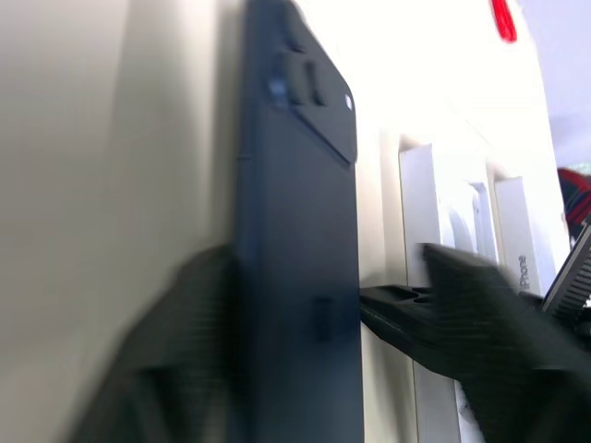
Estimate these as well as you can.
Estimate how far from the lens point (409, 195) is. Use cm. Use a full sentence.
Seen from the camera, point (409, 195) lies at a depth of 20.0 centimetres.
From where this photo was taken, how far away is point (18, 356)? Use cm. Use a full sentence.
From where the picture was taken, point (18, 356) is about 6.9 centimetres away.
In the actual world, point (295, 145) is how far from point (409, 195)? Use cm. Use a full sentence.
Measured in 3D, the distance from point (295, 145) to point (409, 195) is 10.8 centimetres.
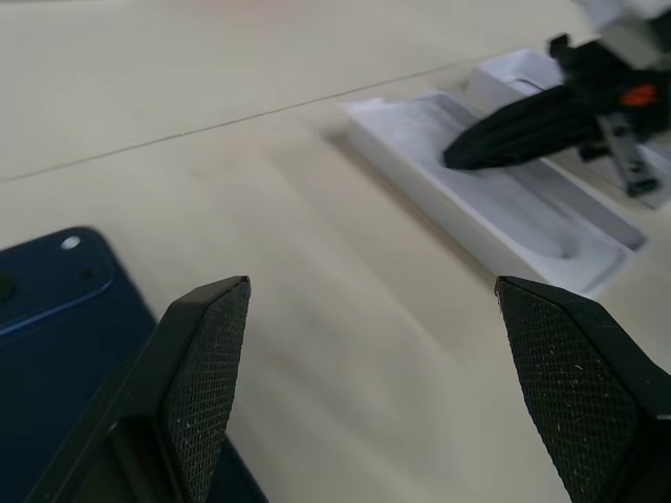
Estimate how far from the lens point (355, 193) is. Use cm. Use a full sentence.
Seen from the camera, point (355, 193) lies at a depth of 24.3 centimetres.
From where this photo was taken, how far away is point (353, 291)? Use cm. Use a full sentence.
From where the picture was taken, point (353, 291) is about 19.6 centimetres away.
In the actual world, point (598, 212) is how far from point (517, 244)? Use cm. Use a full sentence.
Measured in 3D, the distance from point (598, 212) to point (517, 244) is 7.5 centimetres.
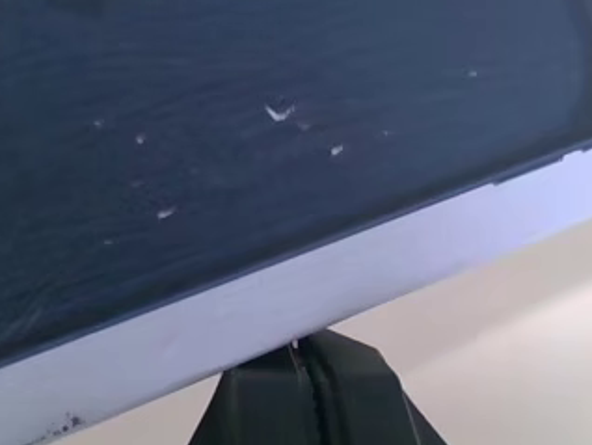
Estimate how far from the lens point (449, 166) is. Use cm. Use a full sentence.
Seen from the camera, point (449, 166) lies at a depth of 9.5 centimetres.
From where this photo was taken, how far away is point (244, 15)? Use cm. Use a full sentence.
From where the picture was taken, point (244, 15) is about 8.9 centimetres away.
In the actual world, point (449, 166) is how far from point (198, 280)? Use cm. Use a full sentence.
Measured in 3D, the distance from point (449, 166) to point (198, 280) is 3.5 centimetres.
